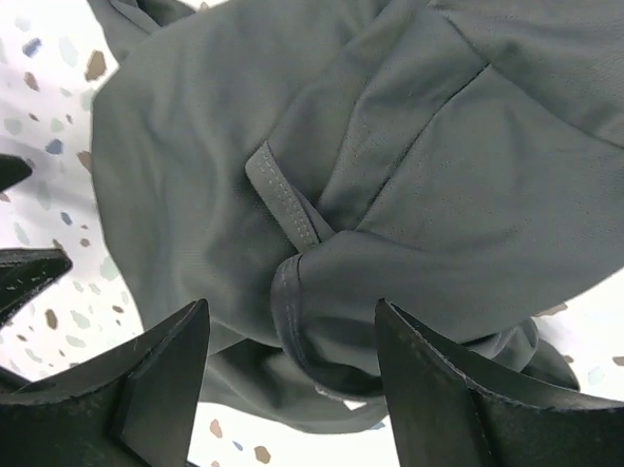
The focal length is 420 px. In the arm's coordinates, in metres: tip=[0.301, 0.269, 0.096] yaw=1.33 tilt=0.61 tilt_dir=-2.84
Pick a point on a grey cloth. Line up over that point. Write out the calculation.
Grey cloth: pixel (308, 160)
Spot straight below the gripper: (304, 292)
Offset right in the image ≈ -0.005 m
Offset up in the image ≈ 0.048 m
Image right, in the arm's axes = (cos(yaw), sin(yaw)) = (cos(1.33), sin(1.33)) = (0.238, 0.971)
Image up, in the arm's axes = (-sin(yaw), cos(yaw)) = (-0.971, 0.238)
Move = offset right * image right + offset up * image up = -0.005 * (0.238, 0.971) + 0.048 * (-0.971, 0.238) = (-0.048, 0.007) m
New position = tip + move = (0.301, 0.269) + (-0.048, 0.007) = (0.253, 0.276) m
Distance to move = sqrt((-0.048)^2 + 0.007^2) = 0.049 m
Lined up before the move (within 0.02 m)? 0.049 >= 0.02, so no
